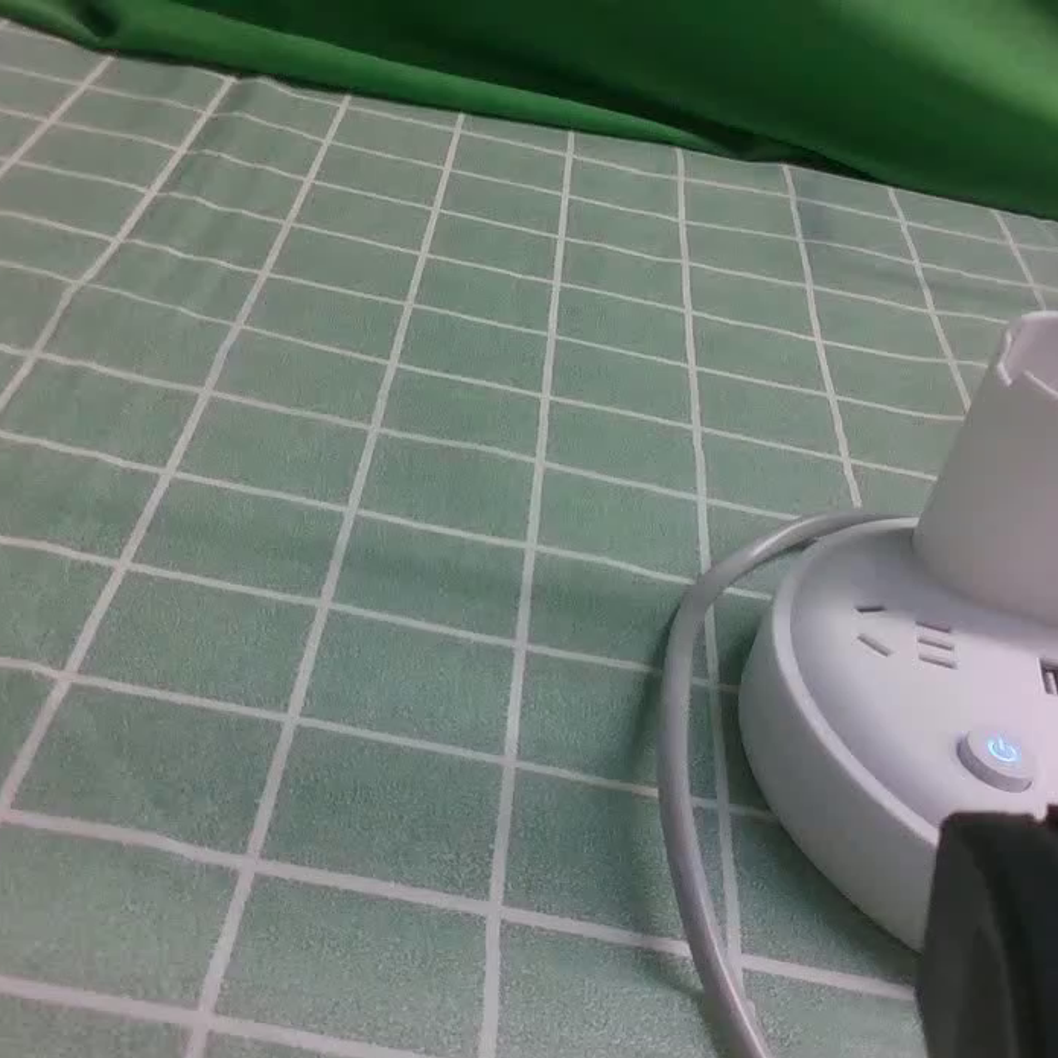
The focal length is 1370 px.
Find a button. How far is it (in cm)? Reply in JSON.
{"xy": [993, 755], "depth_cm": 28.2}
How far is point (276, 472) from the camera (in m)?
0.369
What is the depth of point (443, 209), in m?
0.521
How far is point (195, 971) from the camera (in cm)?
24.7
